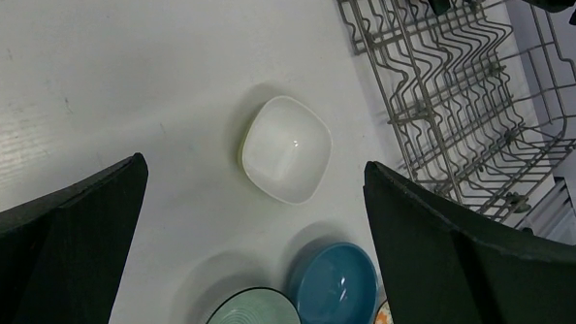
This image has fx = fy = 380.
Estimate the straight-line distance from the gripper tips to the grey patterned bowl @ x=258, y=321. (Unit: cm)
28.0
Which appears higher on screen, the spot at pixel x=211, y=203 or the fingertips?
the fingertips
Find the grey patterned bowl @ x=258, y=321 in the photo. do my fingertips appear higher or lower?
higher
